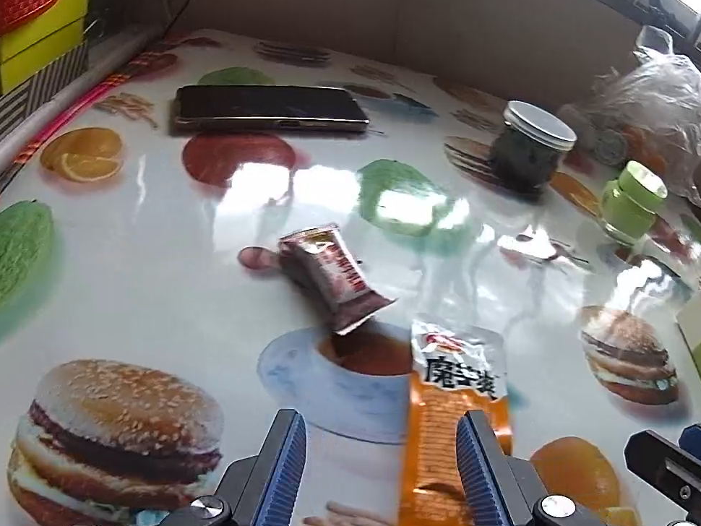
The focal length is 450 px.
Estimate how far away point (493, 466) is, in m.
0.092
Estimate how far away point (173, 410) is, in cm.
16.8
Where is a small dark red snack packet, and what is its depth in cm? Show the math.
Pixel: (334, 277)
Edge pixels: (304, 293), (353, 257)
Apparent size = √((353 − 304)² + (293 − 257)²) = 61 px
Actual size ≈ 3.2 cm
Depth = focal length × actual size / apparent size = 450 × 3.2 / 61 = 23.6 cm
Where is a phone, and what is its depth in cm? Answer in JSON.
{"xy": [269, 108], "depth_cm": 33.0}
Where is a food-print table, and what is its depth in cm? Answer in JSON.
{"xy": [149, 272], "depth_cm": 20.8}
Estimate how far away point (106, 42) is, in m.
0.397
